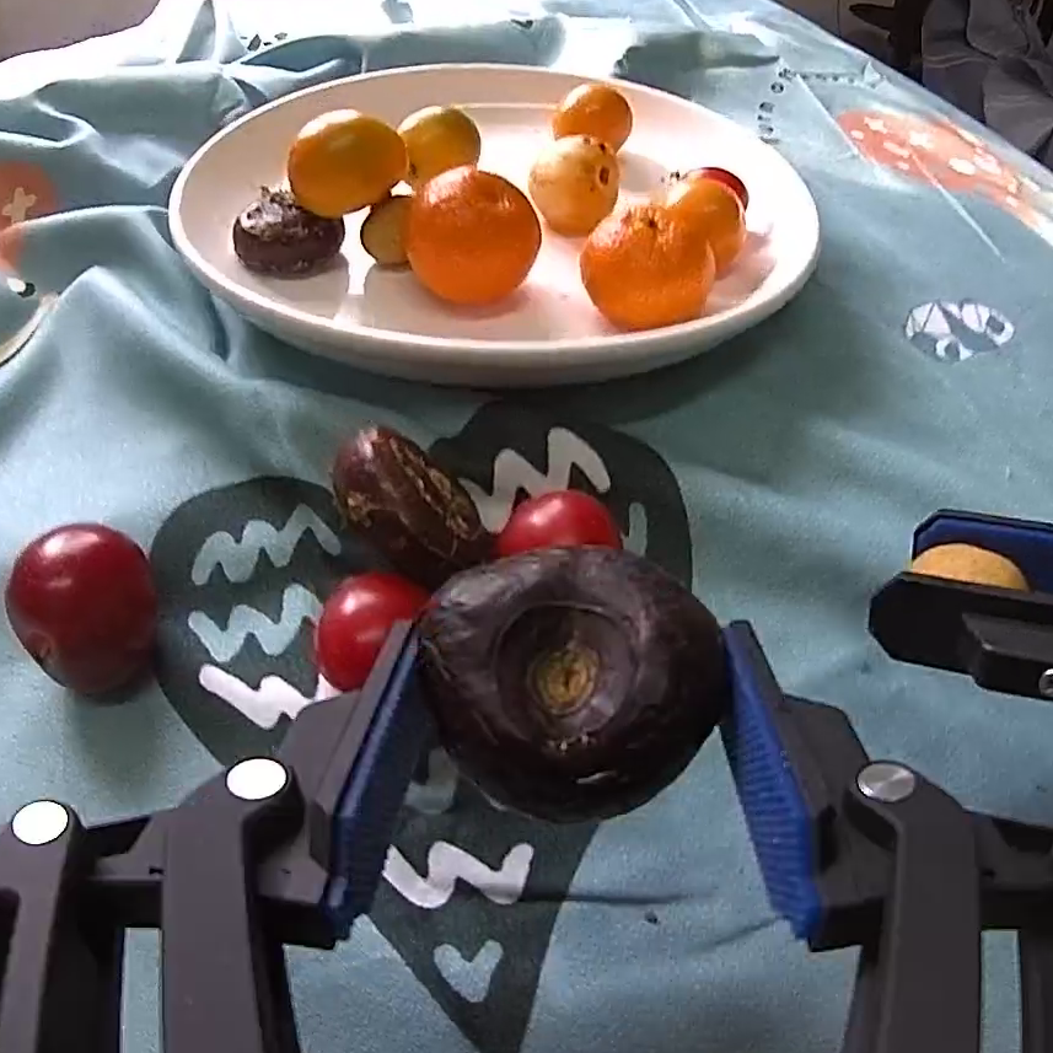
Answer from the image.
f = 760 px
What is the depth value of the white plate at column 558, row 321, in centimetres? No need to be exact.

25

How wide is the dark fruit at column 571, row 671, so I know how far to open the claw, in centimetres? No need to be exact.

4

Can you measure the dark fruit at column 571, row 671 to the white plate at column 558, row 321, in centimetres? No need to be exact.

17

